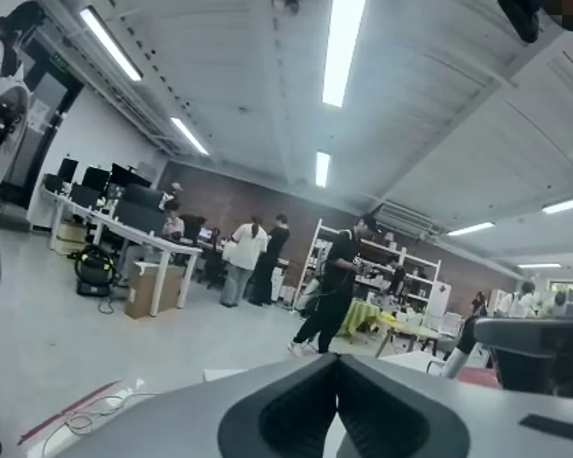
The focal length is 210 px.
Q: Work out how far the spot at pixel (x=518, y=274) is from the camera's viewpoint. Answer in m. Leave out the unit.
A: 3.08
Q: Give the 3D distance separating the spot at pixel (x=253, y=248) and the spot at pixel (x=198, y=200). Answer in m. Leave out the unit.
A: 2.54
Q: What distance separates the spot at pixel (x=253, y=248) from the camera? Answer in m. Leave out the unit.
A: 3.19
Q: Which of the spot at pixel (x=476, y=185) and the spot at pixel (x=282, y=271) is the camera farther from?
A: spot at pixel (x=282, y=271)
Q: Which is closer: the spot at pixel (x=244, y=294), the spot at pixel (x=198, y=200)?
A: spot at pixel (x=244, y=294)
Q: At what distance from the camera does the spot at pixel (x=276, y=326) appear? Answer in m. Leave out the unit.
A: 2.82
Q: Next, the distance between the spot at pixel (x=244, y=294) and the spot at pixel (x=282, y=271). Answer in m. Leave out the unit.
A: 0.91
